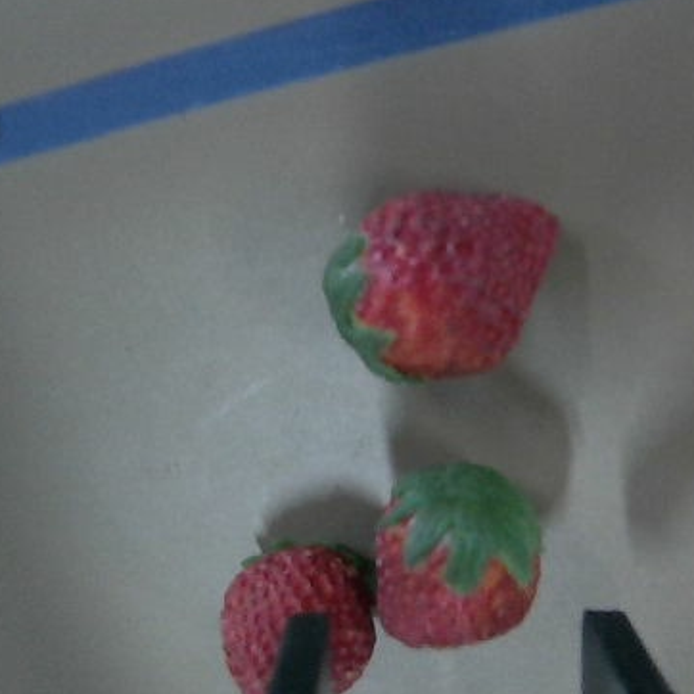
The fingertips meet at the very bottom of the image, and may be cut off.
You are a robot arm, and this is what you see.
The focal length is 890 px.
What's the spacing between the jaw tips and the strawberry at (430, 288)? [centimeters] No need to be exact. approx 7 cm
